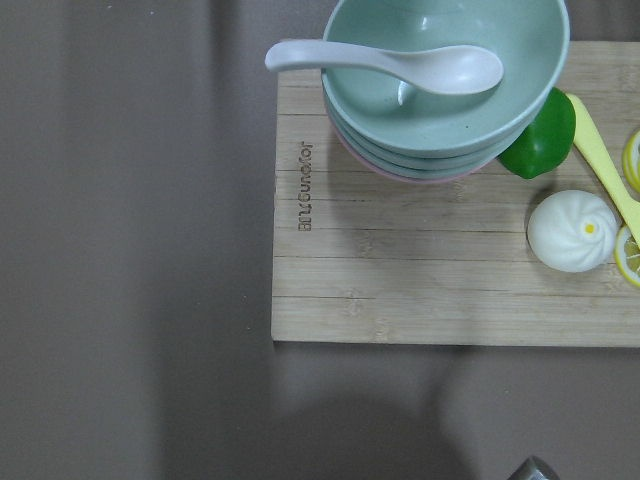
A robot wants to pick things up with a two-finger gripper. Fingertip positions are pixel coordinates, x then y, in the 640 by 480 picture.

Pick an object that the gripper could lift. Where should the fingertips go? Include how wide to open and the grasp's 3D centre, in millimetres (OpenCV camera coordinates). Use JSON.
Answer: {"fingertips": [[552, 179], [575, 285]], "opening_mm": 80, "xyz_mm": [182, -5, 346]}

